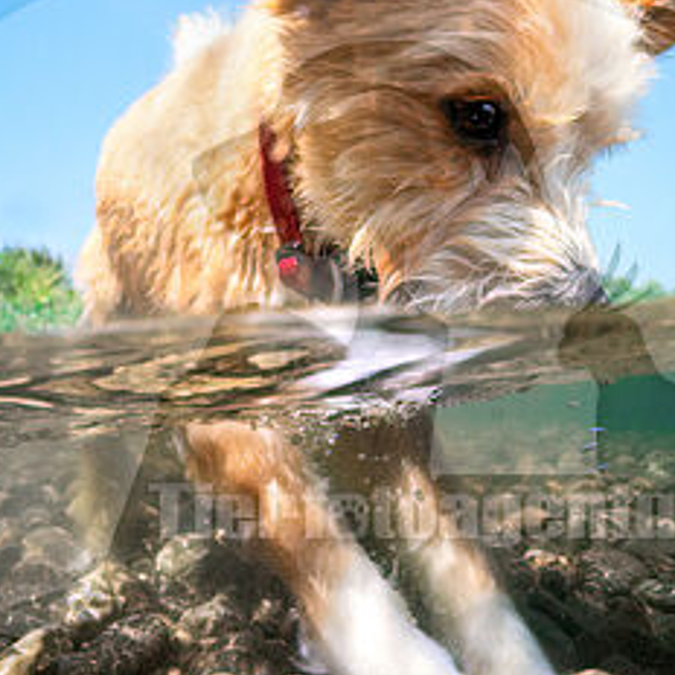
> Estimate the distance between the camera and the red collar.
365 mm
